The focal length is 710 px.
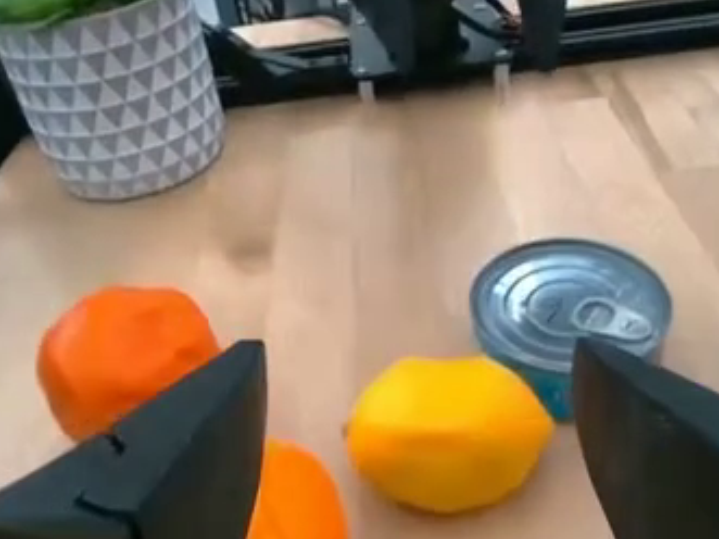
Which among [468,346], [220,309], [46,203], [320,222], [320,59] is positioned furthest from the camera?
[320,59]

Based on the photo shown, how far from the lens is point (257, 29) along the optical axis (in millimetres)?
695

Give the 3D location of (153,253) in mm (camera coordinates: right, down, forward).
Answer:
(-128, -10, 437)

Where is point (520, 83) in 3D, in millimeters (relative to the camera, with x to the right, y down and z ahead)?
(126, -146, 549)

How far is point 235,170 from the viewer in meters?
0.50

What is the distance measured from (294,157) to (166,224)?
10.5cm

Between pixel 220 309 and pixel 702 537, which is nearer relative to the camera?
pixel 702 537

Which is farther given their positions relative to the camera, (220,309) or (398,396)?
(220,309)

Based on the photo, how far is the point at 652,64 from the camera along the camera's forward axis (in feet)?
1.79

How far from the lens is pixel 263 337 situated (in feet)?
1.20

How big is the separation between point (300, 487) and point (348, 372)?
0.12 m

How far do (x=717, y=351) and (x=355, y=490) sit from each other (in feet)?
0.58

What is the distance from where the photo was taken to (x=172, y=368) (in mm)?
290

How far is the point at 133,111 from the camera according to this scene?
0.45 m

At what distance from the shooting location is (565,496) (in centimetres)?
27.5

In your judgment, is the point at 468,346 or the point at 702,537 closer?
the point at 702,537

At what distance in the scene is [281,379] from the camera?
0.34 meters

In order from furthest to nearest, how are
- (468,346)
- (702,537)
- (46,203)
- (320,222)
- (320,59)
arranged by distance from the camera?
(320,59), (46,203), (320,222), (468,346), (702,537)

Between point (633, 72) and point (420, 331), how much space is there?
1.036 feet

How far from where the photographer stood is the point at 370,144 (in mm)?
505

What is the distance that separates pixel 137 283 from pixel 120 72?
131 millimetres

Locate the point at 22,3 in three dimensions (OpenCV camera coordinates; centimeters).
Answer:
(-19.6, -15.5, 40.3)

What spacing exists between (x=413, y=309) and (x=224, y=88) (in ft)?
0.97
